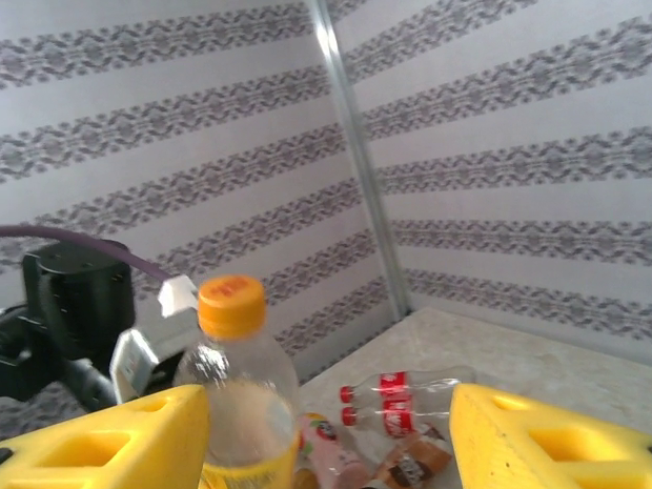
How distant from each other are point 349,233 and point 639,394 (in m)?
0.635

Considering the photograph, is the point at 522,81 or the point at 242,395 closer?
the point at 242,395

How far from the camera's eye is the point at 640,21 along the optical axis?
50.5cm

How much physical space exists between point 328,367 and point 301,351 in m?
0.092

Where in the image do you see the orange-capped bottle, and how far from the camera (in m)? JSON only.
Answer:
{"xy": [238, 391], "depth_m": 0.195}

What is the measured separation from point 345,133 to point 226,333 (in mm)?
869

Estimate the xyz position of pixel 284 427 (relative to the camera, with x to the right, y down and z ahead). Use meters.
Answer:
(-0.021, 0.091, 0.203)

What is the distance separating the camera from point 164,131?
78.0cm

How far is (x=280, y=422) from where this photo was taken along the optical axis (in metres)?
0.202

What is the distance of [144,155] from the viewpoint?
0.764 m

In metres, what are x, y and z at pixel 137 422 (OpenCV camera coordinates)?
(-0.033, 0.031, 0.072)

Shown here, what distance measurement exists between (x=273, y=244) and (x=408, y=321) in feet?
1.262

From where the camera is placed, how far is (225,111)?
2.756 feet

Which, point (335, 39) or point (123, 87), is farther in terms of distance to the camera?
point (335, 39)

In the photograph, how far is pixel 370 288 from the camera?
42.07 inches

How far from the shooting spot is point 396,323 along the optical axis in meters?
1.108

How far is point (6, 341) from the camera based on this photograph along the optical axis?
30.5 cm

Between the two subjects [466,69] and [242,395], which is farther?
[466,69]
